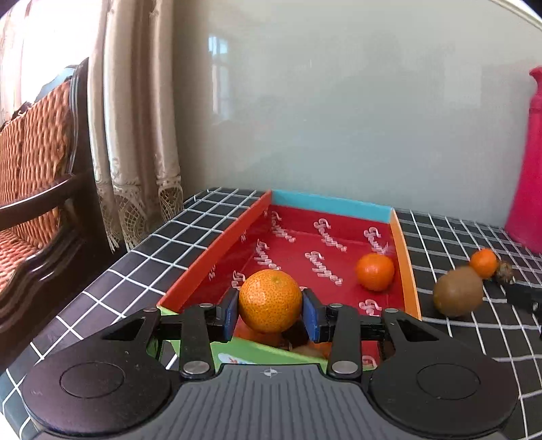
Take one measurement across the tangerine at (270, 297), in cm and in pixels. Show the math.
Real size ~ 3.6 cm
Endpoints: (270, 269), (270, 332)
Size in the image = 332 - 269 = 63 px
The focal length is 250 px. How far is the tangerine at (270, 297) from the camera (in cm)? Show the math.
Depth = focal length * real size / size in the image = 250 * 3.6 / 63 = 14.3 cm
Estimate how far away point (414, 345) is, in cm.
6.6
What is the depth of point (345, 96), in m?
0.43
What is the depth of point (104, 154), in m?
0.45
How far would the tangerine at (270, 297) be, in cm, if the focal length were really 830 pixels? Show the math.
Depth = focal length * real size / size in the image = 830 * 3.6 / 63 = 47.4 cm
